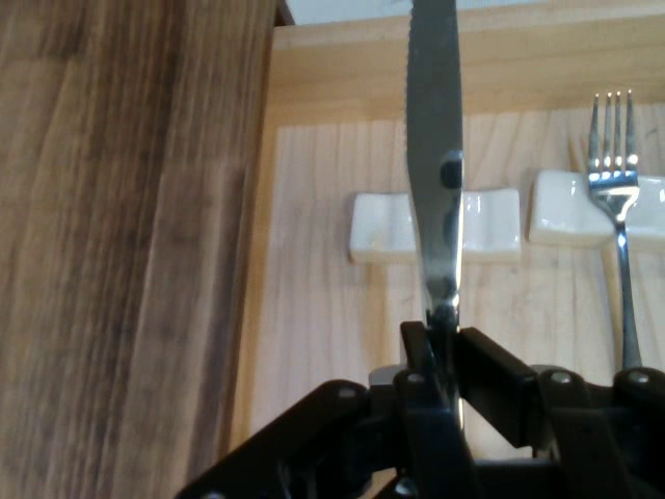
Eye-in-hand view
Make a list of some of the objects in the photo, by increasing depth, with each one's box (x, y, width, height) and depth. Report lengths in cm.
- silver fork: [588, 90, 53, 279], 36.7 cm
- white ceramic cutlery rest: [529, 170, 136, 81], 37.6 cm
- white ceramic cutlery rest: [349, 189, 173, 75], 39.8 cm
- light wooden tray: [232, 0, 433, 457], 45.0 cm

